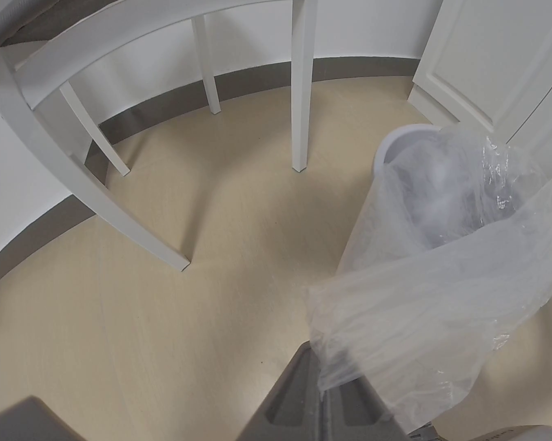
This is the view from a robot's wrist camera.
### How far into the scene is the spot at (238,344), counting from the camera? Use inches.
13.0 inches.

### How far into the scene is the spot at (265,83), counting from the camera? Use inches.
26.7 inches.

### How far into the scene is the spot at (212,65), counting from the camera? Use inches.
22.7 inches.

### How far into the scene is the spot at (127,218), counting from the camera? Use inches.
9.9 inches.

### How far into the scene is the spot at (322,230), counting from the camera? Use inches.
16.5 inches.

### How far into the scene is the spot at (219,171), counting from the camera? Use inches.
20.5 inches.

